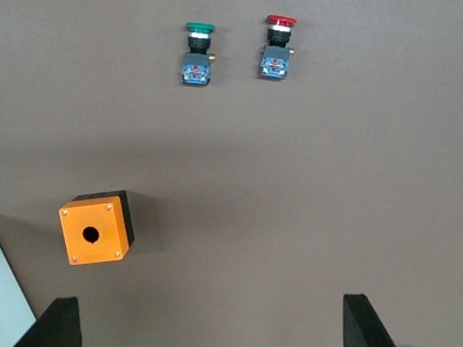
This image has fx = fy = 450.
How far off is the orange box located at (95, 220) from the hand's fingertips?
About 44.9 centimeters.
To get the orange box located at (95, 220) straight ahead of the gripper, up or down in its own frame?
Down.
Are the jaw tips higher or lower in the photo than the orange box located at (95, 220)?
Lower.
